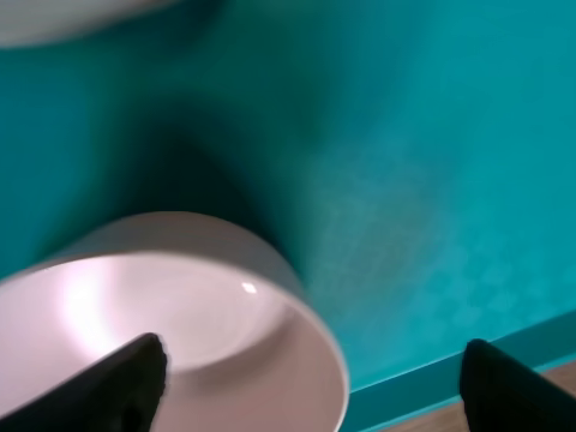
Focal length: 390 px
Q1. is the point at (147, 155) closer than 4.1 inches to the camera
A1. no

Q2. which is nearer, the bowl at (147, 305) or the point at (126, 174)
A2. Closer: the point at (126, 174)

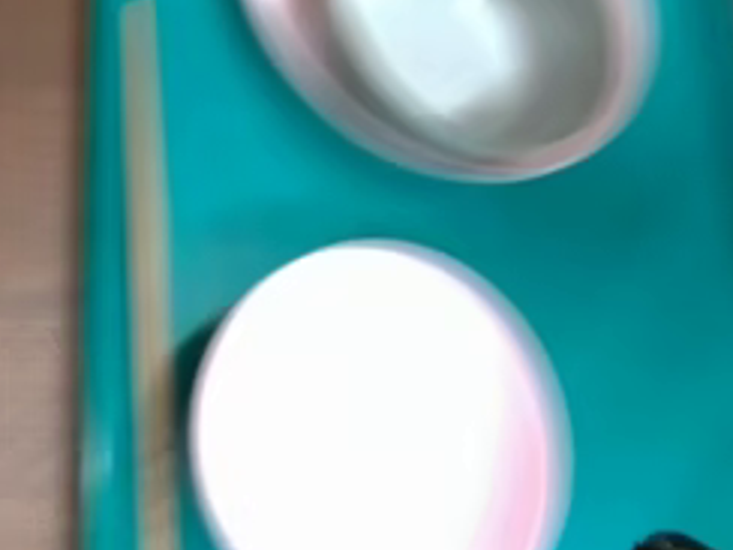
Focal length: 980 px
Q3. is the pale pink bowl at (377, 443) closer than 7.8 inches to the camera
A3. no

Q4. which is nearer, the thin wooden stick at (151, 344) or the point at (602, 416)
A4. Closer: the thin wooden stick at (151, 344)

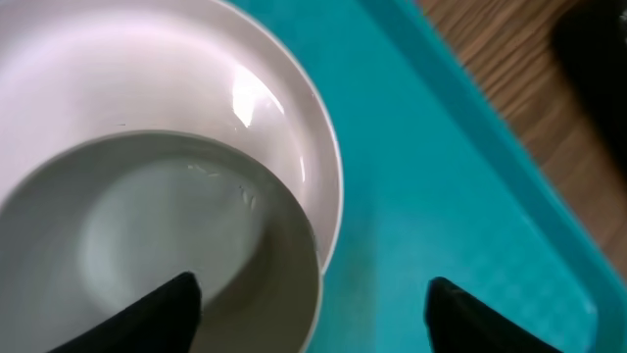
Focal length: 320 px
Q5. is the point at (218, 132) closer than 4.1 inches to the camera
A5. no

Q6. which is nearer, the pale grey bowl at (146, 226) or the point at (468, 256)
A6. Closer: the pale grey bowl at (146, 226)

